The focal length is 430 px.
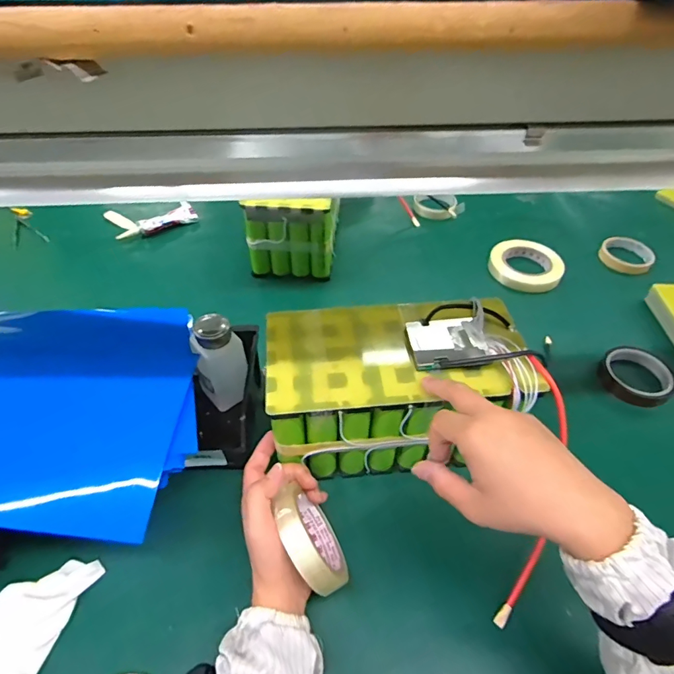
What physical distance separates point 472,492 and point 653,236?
2.501ft

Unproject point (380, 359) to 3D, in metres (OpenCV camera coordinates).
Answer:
(0.045, 0.024, 0.448)

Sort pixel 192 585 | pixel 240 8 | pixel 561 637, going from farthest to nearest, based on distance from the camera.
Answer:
pixel 192 585
pixel 561 637
pixel 240 8

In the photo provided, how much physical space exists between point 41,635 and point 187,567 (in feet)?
0.42

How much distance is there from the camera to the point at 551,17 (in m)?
0.17

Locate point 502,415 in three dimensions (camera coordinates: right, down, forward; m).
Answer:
(0.126, 0.060, 0.331)

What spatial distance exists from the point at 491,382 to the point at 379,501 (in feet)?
0.67

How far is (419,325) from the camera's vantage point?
1.537ft

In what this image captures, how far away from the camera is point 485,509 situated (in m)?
0.32

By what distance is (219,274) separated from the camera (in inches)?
29.56

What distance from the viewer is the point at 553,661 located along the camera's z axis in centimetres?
38.3

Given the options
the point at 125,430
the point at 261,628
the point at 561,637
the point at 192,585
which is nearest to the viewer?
the point at 261,628

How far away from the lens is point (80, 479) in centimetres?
47.3

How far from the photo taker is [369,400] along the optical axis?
16.33 inches

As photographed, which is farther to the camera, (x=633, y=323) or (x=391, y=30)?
(x=633, y=323)

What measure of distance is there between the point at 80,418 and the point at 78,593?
0.559ft

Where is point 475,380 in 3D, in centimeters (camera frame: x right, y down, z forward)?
(13.8, 4.3, 43.4)

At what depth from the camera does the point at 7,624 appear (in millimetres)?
386

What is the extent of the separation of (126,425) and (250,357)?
160 mm

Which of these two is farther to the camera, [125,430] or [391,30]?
[125,430]

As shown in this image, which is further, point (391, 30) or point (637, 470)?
point (637, 470)

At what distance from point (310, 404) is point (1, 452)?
1.024 feet

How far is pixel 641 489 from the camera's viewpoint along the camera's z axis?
1.707 feet
